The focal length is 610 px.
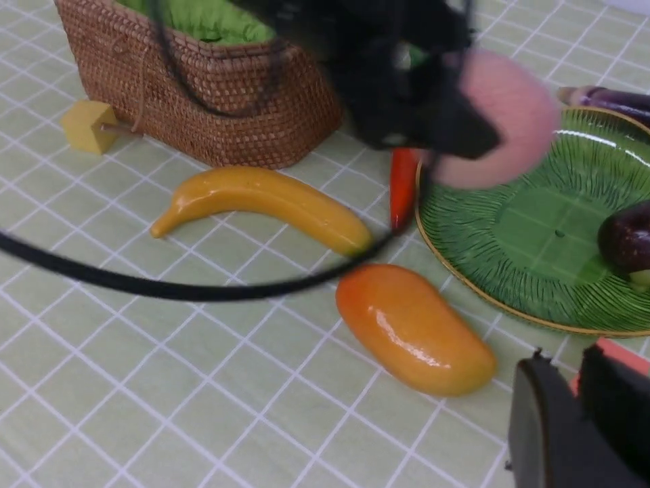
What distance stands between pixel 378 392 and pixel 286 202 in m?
0.176

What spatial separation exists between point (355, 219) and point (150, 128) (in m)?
0.236

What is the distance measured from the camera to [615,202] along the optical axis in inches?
21.20

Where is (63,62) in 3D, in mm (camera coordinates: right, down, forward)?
(-300, -208, 712)

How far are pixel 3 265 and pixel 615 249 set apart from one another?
1.593 ft

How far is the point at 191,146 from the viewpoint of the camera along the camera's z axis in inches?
22.69

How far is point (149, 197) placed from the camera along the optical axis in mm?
563

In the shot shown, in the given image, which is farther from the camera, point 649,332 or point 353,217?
point 353,217

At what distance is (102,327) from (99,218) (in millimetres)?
118

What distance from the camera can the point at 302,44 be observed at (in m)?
0.272

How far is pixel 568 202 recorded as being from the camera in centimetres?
54.3

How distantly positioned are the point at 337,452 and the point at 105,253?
0.260 m

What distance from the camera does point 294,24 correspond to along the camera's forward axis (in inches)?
10.34

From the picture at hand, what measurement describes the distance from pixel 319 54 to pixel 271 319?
24.5 cm

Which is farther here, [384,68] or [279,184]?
[279,184]

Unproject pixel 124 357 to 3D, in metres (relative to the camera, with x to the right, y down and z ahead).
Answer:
(-0.147, 0.083, 0.451)

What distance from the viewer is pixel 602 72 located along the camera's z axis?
0.673 m

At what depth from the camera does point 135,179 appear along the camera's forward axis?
57.9 centimetres

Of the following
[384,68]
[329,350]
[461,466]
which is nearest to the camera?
[384,68]

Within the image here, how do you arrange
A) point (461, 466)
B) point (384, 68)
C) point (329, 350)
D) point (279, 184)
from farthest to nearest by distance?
1. point (279, 184)
2. point (329, 350)
3. point (461, 466)
4. point (384, 68)

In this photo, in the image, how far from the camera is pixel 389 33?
278mm

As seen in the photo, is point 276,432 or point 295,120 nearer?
point 276,432

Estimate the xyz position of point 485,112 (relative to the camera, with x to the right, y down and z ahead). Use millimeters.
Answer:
(82, -67, 316)
